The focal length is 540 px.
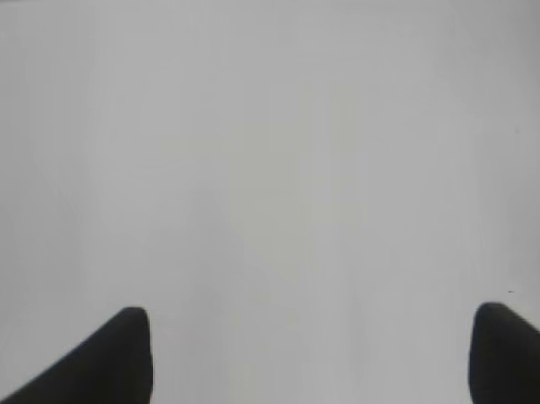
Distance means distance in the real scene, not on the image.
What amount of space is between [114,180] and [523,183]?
12.86 inches

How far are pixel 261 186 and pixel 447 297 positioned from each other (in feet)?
0.542

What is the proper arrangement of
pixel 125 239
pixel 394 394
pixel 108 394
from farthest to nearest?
pixel 125 239
pixel 394 394
pixel 108 394

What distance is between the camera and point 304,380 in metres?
0.382

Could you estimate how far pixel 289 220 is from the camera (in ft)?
1.383

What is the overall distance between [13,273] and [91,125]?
0.136 meters

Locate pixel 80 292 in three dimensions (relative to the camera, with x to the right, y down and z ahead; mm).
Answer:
(-145, 69, 426)

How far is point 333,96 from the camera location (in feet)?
1.484

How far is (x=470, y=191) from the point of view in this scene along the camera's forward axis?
1.339 ft

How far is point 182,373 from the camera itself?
1.296 feet

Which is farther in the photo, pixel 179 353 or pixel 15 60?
pixel 15 60

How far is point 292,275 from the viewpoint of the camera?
407 millimetres

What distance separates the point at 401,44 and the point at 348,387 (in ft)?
0.936

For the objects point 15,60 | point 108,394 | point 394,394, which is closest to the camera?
point 108,394

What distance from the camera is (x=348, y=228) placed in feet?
1.353

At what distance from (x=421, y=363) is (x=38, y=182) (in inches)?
13.26

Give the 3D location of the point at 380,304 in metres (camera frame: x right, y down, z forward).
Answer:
(0.081, 0.074, 0.390)

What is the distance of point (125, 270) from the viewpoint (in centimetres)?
42.7

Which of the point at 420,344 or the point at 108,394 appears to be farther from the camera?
the point at 420,344

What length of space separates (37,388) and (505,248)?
36.8 centimetres

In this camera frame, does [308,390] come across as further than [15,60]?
No

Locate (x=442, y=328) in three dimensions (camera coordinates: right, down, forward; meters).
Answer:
(0.122, 0.089, 0.379)

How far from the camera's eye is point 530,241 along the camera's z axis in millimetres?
390
